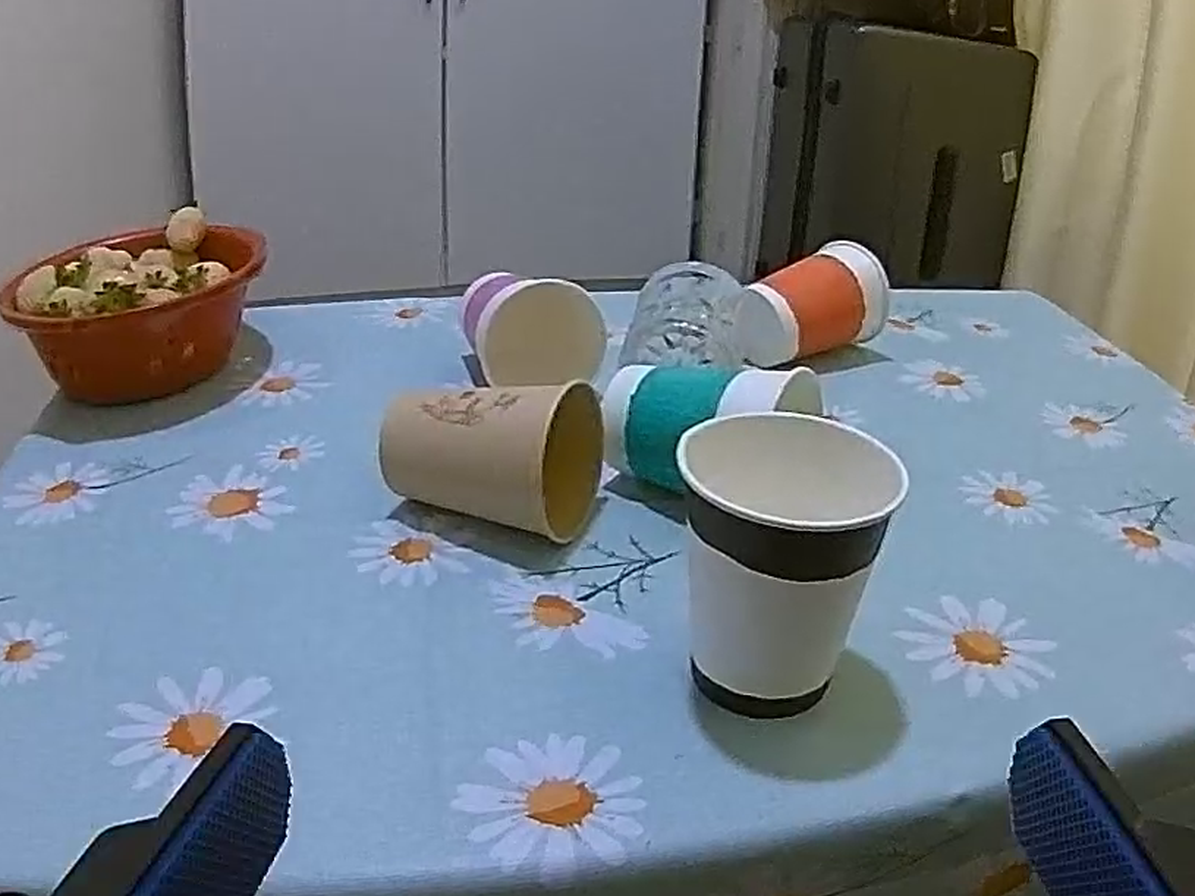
- Suppose wrapping paper unrolled sideways across the frame reached the black-banded paper cup at (769, 628) first and the kraft cup at (516, 456) second. Which edge, left or right, did it start at?
- right
- To slide the kraft cup at (516, 456) toward the black-banded paper cup at (769, 628), which way do I push it, left or right, from the camera's view?
- right
